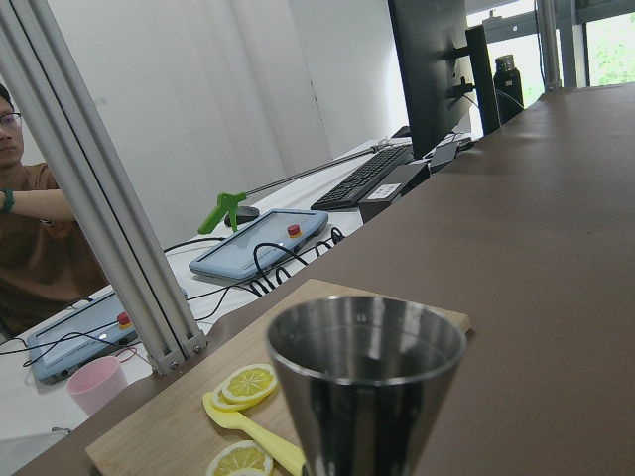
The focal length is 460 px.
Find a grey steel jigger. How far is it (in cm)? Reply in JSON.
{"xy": [364, 366], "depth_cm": 12.3}
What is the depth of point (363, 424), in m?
0.094
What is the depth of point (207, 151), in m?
2.718
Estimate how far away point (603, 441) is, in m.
0.324
